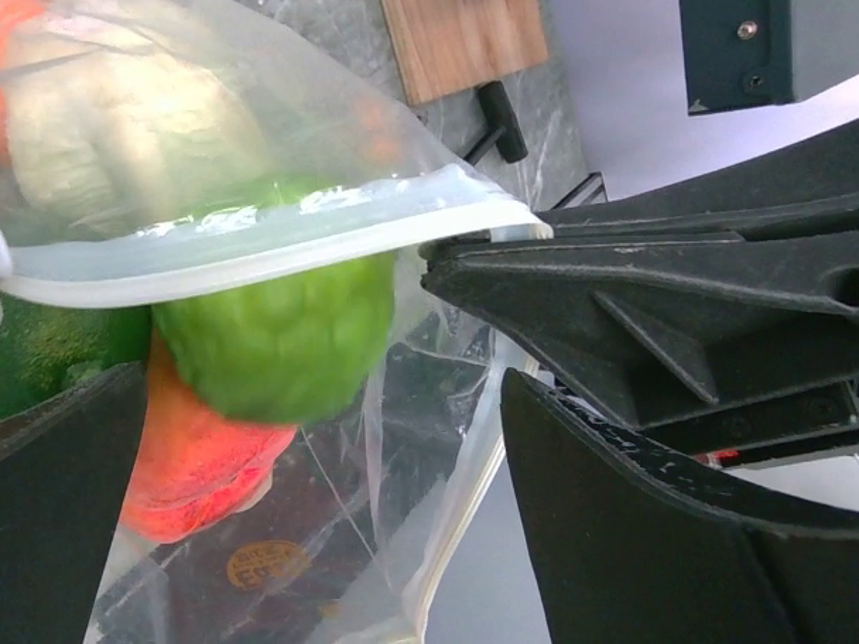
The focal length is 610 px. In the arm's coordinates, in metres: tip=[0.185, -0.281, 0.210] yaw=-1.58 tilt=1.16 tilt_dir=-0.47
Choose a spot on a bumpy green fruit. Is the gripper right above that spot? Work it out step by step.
Bumpy green fruit: pixel (276, 343)
Where the gripper would land: (290, 378)
Error right in the picture ≈ -0.006 m
Error up in the picture ≈ 0.009 m
Picture right, in the arm's axes = (cos(yaw), sin(yaw)) = (cos(-1.58), sin(-1.58)) = (-0.009, -1.000)
Picture up, in the arm's axes = (-sin(yaw), cos(yaw)) = (1.000, -0.009)
Move = error right × picture right + error up × picture up = -0.006 × (-0.009, -1.000) + 0.009 × (1.000, -0.009) = (0.009, 0.006) m
Goal = tip + move = (0.185, -0.281) + (0.009, 0.006) = (0.194, -0.275) m
Length of the move = √(0.009² + 0.006²) = 0.011 m
Lined up (within 0.02 m)? 0.011 < 0.02, so yes
